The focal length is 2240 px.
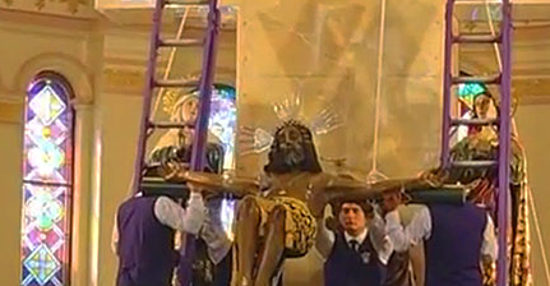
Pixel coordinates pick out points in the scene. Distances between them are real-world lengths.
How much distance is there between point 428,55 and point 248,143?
146 cm

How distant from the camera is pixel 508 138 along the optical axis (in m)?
15.1

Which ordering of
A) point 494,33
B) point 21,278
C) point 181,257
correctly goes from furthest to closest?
point 21,278 > point 494,33 > point 181,257

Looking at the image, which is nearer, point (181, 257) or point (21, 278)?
point (181, 257)

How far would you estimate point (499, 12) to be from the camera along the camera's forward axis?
1692 cm

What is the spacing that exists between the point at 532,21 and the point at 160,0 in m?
3.91

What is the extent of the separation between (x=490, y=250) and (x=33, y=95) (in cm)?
724

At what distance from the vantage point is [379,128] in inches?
636

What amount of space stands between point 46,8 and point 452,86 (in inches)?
227

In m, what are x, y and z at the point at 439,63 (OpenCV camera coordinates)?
(1.20, -0.58, 16.34)

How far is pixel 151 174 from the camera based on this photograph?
15312 millimetres

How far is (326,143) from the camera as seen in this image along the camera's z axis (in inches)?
636

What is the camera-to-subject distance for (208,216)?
1429 cm

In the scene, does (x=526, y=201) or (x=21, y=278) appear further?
(x=21, y=278)

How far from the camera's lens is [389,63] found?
16333 millimetres

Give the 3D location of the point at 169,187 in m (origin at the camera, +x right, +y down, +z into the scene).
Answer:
(-0.67, 0.28, 14.23)

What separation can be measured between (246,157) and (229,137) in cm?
534

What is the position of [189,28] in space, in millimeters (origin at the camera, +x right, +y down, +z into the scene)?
(-766, -1022, 20127)

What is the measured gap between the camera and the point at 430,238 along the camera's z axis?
46.2 feet

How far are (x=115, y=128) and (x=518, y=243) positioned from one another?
531cm

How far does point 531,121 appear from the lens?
20904 mm

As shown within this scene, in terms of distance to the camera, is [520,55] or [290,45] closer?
[290,45]

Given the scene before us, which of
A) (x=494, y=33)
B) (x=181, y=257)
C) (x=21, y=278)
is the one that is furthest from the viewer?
(x=21, y=278)
